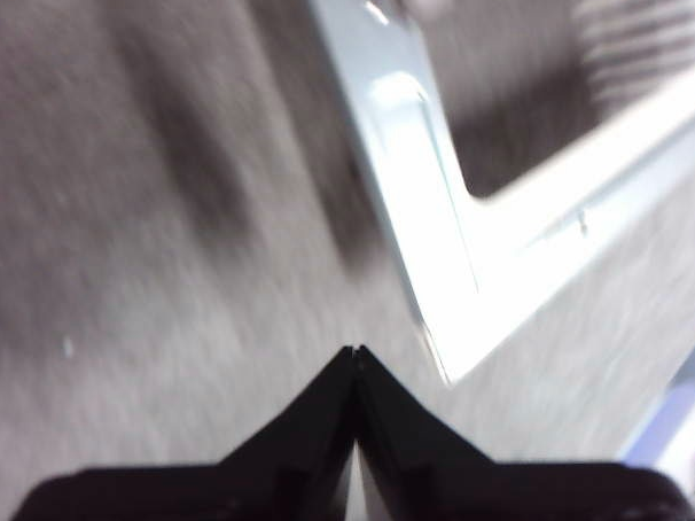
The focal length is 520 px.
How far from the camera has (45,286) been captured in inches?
5.19

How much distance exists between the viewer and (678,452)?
397 mm

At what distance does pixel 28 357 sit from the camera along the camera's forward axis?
0.131 m

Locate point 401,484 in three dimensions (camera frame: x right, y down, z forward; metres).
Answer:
(0.007, 0.030, 0.070)

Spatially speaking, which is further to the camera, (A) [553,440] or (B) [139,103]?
(A) [553,440]

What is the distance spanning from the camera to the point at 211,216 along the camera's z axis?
6.08 inches

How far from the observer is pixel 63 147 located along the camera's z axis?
0.131m

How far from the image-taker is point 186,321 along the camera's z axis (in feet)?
0.504

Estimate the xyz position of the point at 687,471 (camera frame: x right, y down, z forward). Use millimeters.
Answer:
(267, 165, 407)

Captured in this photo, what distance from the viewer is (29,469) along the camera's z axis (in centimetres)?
13.4

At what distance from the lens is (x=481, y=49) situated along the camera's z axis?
0.685 feet

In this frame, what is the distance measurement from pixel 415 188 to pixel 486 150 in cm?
9.1

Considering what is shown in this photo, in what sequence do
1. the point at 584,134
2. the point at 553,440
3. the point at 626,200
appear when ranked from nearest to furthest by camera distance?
the point at 626,200 → the point at 584,134 → the point at 553,440

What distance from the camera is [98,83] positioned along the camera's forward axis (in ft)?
0.439

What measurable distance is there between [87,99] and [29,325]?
5.8 cm

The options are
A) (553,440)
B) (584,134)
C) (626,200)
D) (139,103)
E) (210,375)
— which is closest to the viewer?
(139,103)

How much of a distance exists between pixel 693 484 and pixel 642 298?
0.666ft

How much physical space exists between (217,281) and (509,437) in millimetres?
176

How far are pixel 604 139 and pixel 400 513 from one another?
172 millimetres

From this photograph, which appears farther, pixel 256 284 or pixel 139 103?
pixel 256 284

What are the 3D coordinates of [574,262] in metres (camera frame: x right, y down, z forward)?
(0.081, 0.001, 0.187)

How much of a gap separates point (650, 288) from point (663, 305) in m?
0.025

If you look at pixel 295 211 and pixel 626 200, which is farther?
pixel 626 200
